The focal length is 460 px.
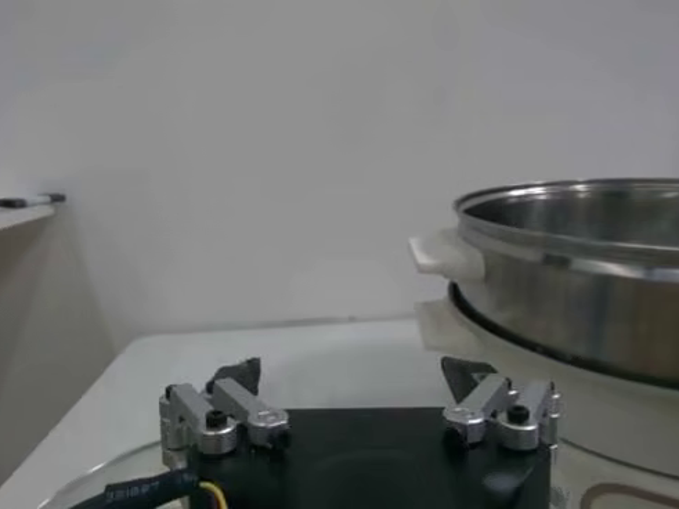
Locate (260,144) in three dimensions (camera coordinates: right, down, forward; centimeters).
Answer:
(-11.1, -15.4, 63.7)

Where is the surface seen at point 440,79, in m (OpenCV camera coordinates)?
(0.137, -0.237, 0.621)

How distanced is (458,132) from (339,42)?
203 mm

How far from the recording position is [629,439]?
0.820 ft

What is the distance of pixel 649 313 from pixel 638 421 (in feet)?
0.202

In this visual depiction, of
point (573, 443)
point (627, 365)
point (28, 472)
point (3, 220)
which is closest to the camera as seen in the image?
point (627, 365)

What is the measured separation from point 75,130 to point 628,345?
0.685 metres

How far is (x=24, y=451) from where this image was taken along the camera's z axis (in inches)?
29.43

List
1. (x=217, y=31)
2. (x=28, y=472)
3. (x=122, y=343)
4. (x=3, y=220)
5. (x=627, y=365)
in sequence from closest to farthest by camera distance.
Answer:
(x=627, y=365), (x=28, y=472), (x=3, y=220), (x=217, y=31), (x=122, y=343)

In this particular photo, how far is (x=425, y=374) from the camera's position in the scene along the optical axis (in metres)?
0.544

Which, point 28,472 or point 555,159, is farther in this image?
point 555,159

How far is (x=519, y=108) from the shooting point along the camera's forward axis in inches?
24.93

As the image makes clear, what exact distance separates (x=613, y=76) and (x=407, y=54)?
0.932 feet

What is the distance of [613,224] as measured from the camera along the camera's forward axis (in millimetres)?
428

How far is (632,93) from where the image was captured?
2.070ft

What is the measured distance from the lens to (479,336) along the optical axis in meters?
0.313

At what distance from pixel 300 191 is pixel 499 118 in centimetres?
29.6

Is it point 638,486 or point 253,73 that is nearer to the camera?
point 638,486

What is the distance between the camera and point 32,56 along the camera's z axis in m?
0.599

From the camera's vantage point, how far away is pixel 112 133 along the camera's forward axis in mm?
627

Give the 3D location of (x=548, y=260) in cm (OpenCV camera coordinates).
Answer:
(11.7, 0.4, 25.7)

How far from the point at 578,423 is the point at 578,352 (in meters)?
0.048

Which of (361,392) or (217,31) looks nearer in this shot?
(361,392)
